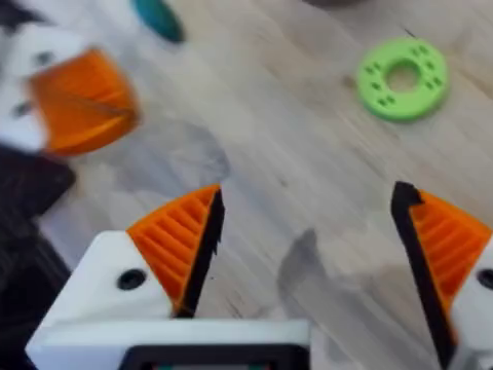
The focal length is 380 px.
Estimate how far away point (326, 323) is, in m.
0.367
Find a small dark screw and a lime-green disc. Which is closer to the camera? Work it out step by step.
Small dark screw: at (490, 278), depth ≈ 12.6 cm
Lime-green disc: at (396, 106), depth ≈ 37.4 cm
Comparison: 12.6 < 37.4
Answer: small dark screw
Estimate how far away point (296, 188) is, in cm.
39.6
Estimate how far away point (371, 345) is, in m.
0.357
